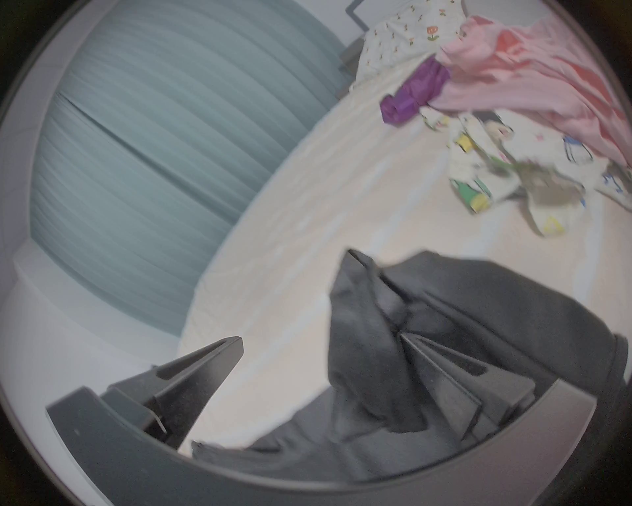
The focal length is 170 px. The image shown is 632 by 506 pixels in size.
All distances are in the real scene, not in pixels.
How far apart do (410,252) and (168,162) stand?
1.479m

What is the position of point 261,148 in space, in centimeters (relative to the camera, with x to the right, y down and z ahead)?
(-38.0, -73.1, 104.8)

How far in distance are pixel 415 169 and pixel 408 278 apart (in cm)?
13.1

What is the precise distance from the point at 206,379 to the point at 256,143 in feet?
4.306

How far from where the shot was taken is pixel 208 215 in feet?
3.821

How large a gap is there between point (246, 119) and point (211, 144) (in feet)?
0.950

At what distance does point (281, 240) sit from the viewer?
32.5cm

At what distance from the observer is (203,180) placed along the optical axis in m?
1.027

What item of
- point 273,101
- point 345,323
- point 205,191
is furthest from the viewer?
point 205,191

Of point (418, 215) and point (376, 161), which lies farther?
point (376, 161)

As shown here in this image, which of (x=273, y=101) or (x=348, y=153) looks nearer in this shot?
(x=348, y=153)

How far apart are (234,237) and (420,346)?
0.821m

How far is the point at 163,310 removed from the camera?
143.8cm

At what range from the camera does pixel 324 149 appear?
17.33 inches

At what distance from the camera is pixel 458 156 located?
105 mm

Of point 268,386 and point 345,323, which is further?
point 268,386

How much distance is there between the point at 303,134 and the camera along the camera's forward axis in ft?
3.550

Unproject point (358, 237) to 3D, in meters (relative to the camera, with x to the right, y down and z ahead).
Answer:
(0.047, -0.017, 0.180)

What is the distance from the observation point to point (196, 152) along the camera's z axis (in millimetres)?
914

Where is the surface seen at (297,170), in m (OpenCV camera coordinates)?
(-0.059, -0.267, 0.520)

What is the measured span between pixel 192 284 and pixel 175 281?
176 mm

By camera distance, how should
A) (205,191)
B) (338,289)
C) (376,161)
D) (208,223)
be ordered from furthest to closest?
(208,223)
(205,191)
(376,161)
(338,289)

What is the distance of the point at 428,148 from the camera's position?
160 millimetres
